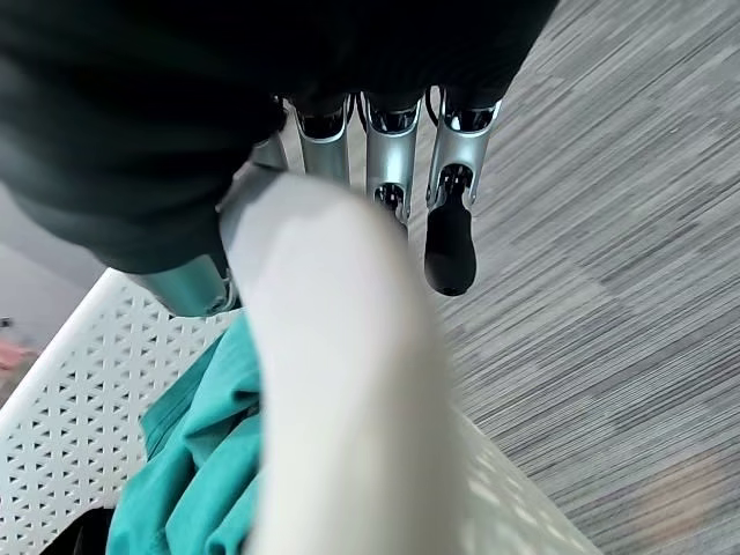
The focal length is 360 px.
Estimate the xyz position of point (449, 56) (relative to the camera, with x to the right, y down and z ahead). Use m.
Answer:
(0.018, -0.044, 0.066)

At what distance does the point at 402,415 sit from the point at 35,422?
22.5 centimetres

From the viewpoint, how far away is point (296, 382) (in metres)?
0.062

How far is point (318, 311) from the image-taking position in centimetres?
7.1

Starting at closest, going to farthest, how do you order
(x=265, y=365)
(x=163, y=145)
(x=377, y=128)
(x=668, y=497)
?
(x=163, y=145) < (x=265, y=365) < (x=377, y=128) < (x=668, y=497)

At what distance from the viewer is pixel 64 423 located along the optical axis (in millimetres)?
190

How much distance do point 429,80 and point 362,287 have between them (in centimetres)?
4.3

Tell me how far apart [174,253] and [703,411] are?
83.7 cm

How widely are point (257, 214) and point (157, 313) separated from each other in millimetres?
120

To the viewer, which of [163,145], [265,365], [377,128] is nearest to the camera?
[163,145]

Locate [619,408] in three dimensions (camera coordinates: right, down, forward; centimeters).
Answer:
(50.1, 21.3, 68.3)

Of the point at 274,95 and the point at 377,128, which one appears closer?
the point at 274,95

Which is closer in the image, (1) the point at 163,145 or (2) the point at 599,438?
(1) the point at 163,145

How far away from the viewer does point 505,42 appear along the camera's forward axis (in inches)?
2.68

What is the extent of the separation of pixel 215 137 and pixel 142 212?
1.9 centimetres

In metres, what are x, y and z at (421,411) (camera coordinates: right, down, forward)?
(0.010, 0.017, 0.052)

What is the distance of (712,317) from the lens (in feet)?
2.157

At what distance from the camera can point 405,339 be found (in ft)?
0.217

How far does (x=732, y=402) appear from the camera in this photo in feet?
1.895

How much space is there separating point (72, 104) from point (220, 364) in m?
0.109

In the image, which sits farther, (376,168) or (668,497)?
(668,497)

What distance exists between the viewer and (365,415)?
0.048 m

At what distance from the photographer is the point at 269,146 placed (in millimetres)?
94
